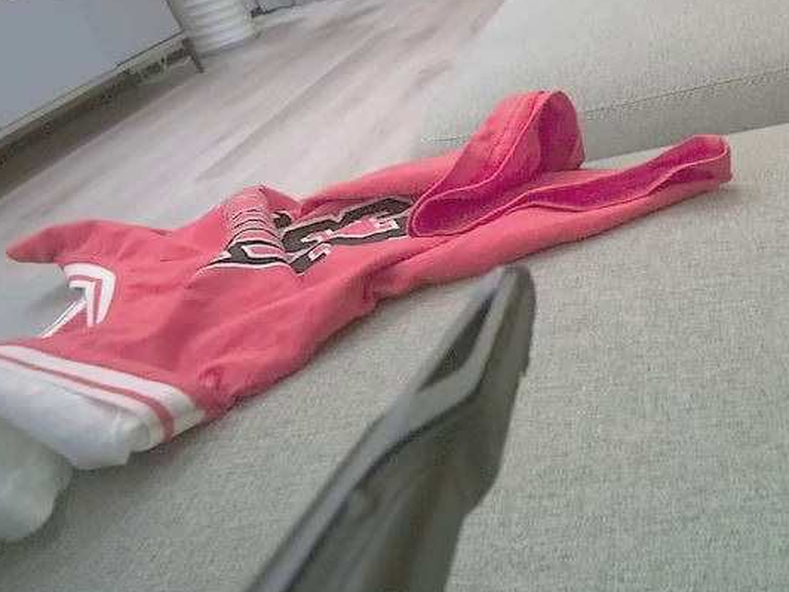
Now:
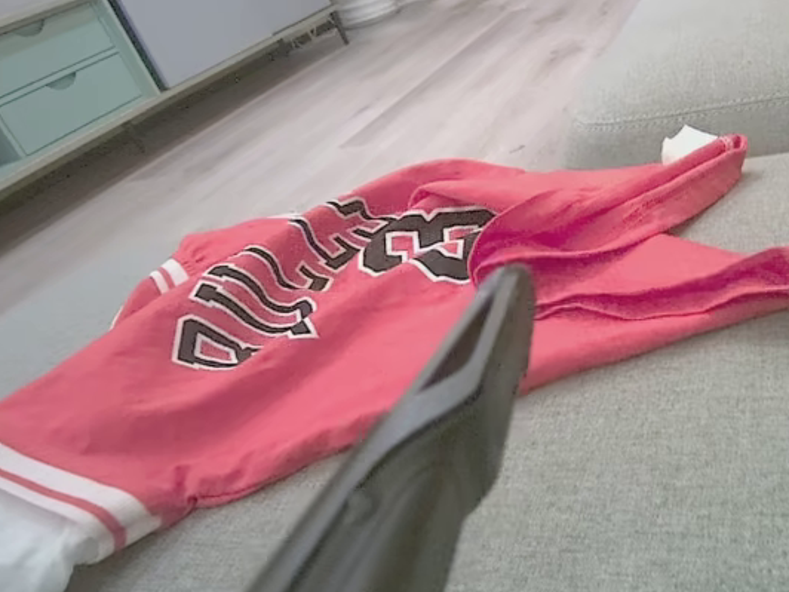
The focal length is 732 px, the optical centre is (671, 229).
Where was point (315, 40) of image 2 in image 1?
[166, 70]
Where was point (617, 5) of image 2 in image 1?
[489, 22]
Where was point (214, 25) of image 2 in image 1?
[47, 59]
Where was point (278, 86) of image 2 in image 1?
[125, 121]
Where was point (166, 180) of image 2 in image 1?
out of view
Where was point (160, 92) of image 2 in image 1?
out of view
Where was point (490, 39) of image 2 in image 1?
[356, 61]
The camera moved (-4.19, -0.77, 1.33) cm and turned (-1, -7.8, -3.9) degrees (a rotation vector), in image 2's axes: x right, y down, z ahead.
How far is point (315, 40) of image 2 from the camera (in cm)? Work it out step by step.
In image 1: (166, 70)
Lens distortion: small
With the camera's turn undone = (166, 70) rotated by (1, 7.8, 3.9) degrees = (311, 41)
Shift in x = 311 − 315 = -4 px, too small to triangulate
Depth by eye ≈ 330.1 cm
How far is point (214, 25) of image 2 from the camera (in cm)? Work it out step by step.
In image 1: (47, 59)
Lens distortion: too large to triangulate
Depth by eye ≈ 240.3 cm
